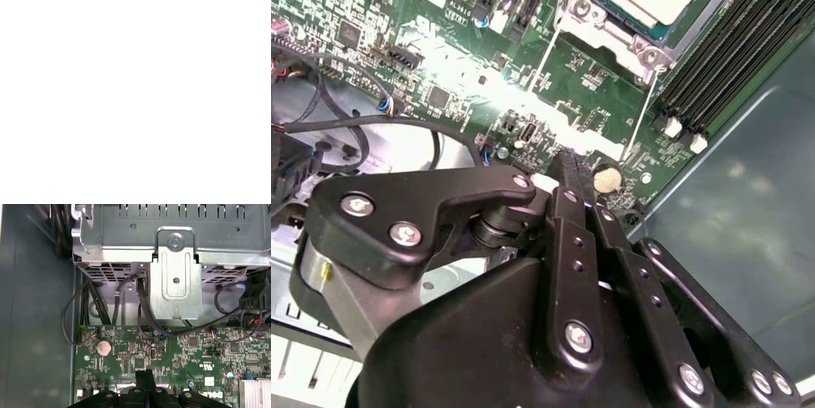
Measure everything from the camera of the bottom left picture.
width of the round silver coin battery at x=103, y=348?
2.0 centimetres
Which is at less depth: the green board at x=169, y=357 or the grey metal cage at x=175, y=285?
The grey metal cage
